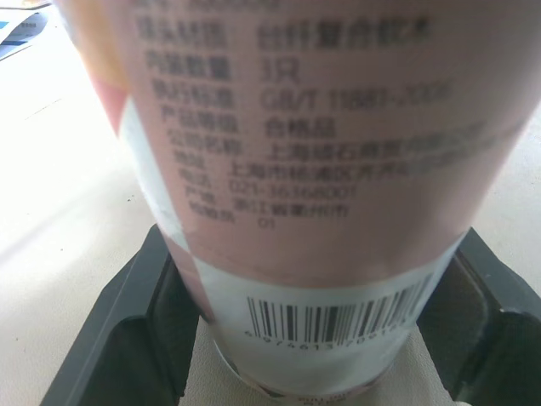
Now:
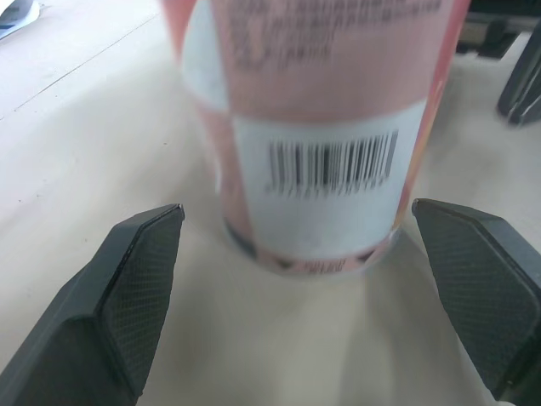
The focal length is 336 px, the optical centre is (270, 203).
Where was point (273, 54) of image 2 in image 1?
moved
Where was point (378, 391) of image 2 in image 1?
out of view
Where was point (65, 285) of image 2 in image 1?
on the gripper
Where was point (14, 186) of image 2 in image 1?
out of view
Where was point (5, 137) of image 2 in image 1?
out of view
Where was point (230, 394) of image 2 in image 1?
out of view
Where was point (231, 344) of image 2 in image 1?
out of view
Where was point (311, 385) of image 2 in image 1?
out of view
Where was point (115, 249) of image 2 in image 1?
on the gripper
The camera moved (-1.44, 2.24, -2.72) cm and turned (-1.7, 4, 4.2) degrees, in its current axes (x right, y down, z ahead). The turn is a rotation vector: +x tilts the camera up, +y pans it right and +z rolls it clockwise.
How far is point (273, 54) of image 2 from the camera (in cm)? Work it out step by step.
Match in image 1: it moved, so can't triangulate
Depth by eye: about 5.5 cm
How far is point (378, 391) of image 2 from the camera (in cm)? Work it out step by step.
Match in image 1: out of view, so can't triangulate
Depth by eye: about 8.0 cm
